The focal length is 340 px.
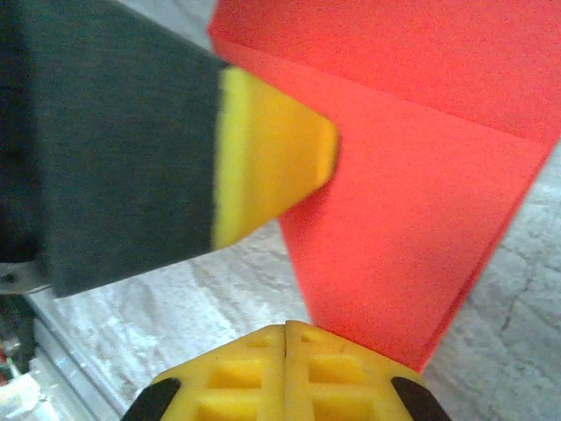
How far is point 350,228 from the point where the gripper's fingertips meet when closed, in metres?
0.04

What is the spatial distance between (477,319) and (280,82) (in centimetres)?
8.0

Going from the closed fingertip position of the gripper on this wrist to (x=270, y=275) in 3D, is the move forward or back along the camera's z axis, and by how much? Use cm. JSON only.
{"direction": "forward", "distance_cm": 2.1}

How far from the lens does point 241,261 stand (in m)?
0.12

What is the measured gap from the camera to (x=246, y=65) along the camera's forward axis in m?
0.10

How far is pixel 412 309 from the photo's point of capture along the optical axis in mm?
87

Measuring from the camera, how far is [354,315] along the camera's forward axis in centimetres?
9.7

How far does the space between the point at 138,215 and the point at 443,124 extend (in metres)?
0.07

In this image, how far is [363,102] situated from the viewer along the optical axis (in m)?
0.09

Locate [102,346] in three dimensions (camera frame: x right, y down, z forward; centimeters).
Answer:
(-10.8, 8.2, 20.4)

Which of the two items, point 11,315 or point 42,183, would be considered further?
point 11,315

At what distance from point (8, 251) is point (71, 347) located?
0.682 ft

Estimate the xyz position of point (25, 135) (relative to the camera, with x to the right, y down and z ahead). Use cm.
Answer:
(-4.5, -1.3, 6.0)

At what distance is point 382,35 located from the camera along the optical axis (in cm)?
8.0

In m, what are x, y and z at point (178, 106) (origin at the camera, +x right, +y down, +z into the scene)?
(-0.018, -0.018, 0.058)

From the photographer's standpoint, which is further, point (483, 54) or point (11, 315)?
point (11, 315)

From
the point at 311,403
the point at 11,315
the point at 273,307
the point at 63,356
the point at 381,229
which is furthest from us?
the point at 11,315

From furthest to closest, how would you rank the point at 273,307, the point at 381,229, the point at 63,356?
the point at 63,356, the point at 273,307, the point at 381,229

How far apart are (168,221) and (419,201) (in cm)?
5.7

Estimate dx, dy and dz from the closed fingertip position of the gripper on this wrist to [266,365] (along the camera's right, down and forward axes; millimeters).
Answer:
(-4, -4, -24)

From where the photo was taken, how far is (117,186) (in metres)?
0.06

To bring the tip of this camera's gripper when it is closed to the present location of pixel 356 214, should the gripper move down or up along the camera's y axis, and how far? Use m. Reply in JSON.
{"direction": "up", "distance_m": 0.034}

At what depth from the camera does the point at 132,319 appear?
17.6 cm

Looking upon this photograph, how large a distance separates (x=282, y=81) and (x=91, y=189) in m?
0.06

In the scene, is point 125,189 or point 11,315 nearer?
point 125,189

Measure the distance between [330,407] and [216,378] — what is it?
0.081 ft

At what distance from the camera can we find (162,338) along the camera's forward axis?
162mm
